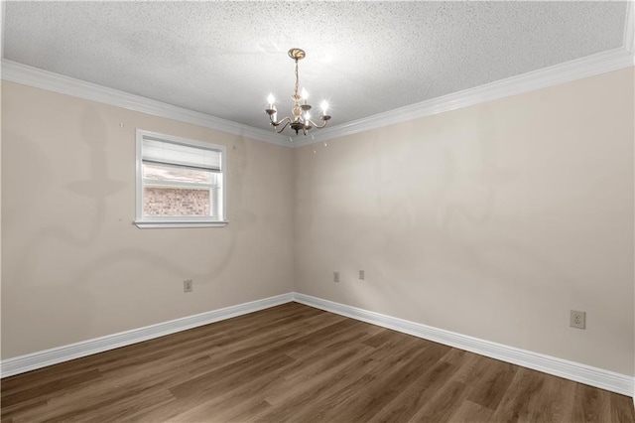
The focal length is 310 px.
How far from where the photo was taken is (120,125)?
10.3ft

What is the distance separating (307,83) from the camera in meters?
2.88

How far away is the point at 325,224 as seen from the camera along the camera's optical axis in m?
4.37

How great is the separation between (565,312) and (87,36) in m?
4.12

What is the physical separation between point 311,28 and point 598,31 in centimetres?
192

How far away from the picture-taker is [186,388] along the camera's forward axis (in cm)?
232

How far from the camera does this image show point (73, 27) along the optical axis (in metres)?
2.05

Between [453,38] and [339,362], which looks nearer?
[453,38]

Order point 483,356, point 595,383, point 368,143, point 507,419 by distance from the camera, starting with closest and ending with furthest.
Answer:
point 507,419
point 595,383
point 483,356
point 368,143

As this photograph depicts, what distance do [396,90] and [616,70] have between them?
1.64 meters

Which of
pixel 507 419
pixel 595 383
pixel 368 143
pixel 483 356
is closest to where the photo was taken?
pixel 507 419

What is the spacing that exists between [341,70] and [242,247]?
2.56 m

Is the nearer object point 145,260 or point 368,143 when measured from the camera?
point 145,260

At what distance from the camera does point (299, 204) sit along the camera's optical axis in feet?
15.5

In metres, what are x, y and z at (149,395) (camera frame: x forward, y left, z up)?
(2.22, 1.20, -1.31)

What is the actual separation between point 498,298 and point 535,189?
3.36 feet

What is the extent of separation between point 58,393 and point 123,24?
2.60m

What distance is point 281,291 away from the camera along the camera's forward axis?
4613 mm

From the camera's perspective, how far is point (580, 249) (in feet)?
8.04

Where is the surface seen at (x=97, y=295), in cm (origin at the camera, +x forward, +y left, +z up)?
(297, 209, -80)

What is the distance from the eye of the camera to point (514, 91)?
9.16ft

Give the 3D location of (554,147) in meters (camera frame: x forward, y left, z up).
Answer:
(2.58, -1.96, 0.53)

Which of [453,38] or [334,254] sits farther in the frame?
[334,254]
